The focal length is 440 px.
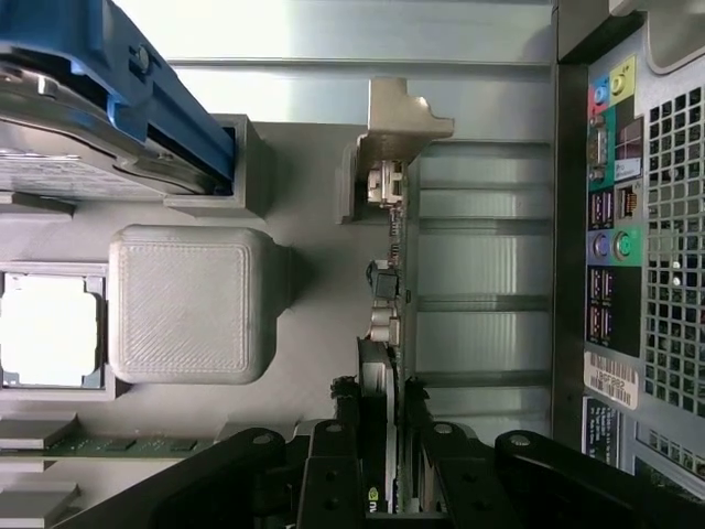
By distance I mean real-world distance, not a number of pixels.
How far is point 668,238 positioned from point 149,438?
239mm

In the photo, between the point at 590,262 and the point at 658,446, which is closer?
the point at 658,446

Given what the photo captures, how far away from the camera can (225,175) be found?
168mm

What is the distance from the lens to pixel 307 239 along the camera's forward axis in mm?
215

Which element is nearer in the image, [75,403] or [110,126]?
[110,126]

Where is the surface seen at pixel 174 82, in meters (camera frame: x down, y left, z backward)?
(-0.048, 0.046, -0.111)

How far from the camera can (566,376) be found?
209 mm

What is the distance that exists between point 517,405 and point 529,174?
0.391ft

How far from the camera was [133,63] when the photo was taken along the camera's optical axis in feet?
0.289

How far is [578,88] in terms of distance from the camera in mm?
205

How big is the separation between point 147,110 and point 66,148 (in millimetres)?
23

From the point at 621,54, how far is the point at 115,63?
195 mm

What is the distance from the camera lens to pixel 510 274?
0.223m

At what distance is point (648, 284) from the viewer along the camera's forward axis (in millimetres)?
165

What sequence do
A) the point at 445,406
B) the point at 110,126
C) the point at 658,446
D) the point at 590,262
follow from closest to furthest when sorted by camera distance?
1. the point at 110,126
2. the point at 658,446
3. the point at 590,262
4. the point at 445,406

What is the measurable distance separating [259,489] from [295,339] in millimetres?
122

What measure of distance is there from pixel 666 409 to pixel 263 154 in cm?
19.4

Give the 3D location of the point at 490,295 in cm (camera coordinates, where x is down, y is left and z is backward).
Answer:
(1.3, -7.2, -22.3)

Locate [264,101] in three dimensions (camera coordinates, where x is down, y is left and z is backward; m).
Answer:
(-0.085, 0.044, -0.220)

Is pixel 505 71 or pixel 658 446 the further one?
pixel 505 71

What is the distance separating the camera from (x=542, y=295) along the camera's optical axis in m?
0.222

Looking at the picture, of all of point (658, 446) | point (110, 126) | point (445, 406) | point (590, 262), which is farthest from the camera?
point (445, 406)

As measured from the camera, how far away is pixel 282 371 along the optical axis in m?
0.216
